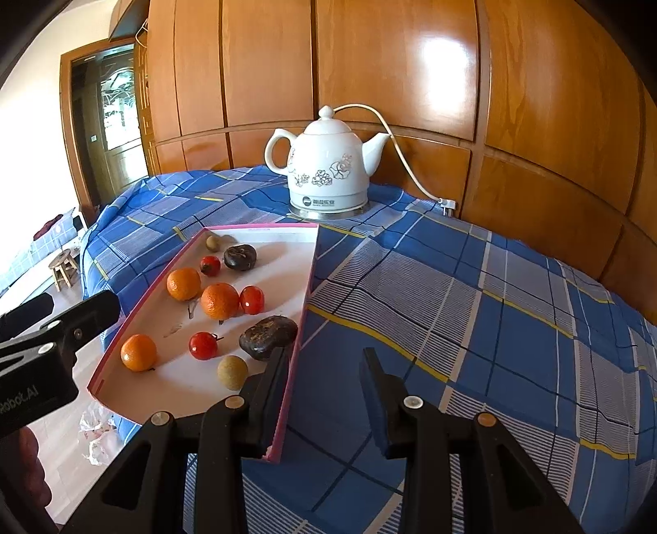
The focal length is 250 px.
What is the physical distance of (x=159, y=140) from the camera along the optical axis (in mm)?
987

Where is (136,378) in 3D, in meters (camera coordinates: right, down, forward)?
(-0.182, 0.089, 0.184)

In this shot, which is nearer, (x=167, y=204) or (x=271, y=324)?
(x=271, y=324)

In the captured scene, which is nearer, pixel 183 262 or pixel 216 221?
pixel 183 262

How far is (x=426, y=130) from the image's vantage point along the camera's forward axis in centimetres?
40.8

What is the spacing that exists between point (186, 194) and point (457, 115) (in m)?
0.71

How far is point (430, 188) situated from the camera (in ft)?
1.57

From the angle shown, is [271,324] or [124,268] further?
[124,268]

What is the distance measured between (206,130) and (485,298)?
102.2 cm

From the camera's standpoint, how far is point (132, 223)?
1.657ft

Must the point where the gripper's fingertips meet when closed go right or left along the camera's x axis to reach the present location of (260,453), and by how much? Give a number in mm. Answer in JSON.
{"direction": "left", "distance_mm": 19}

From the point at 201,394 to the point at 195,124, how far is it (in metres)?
1.04

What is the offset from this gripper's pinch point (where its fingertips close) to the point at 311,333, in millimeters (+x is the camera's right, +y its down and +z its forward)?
(-12, 8, 105)

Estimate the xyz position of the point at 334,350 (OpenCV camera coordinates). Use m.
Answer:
(0.010, 0.056, 0.218)

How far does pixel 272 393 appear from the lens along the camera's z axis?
8.2cm

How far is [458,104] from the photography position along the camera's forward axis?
13.26 inches

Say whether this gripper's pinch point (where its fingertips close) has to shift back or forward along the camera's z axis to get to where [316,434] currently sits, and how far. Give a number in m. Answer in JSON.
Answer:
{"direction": "forward", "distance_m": 0.030}

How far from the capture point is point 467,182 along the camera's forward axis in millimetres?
422

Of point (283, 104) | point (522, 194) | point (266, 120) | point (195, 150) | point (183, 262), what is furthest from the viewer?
point (195, 150)

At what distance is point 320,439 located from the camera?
0.16 metres

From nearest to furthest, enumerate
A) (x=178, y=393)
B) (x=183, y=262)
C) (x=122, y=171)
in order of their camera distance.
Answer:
(x=178, y=393)
(x=183, y=262)
(x=122, y=171)

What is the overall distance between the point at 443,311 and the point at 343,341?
0.12 m

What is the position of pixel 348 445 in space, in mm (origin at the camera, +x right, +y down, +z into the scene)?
(18, 112, 152)

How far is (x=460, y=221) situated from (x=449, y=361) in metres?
0.34

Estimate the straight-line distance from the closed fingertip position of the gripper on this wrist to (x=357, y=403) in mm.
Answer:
76

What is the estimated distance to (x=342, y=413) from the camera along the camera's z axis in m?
0.17

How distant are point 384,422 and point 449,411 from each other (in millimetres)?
141
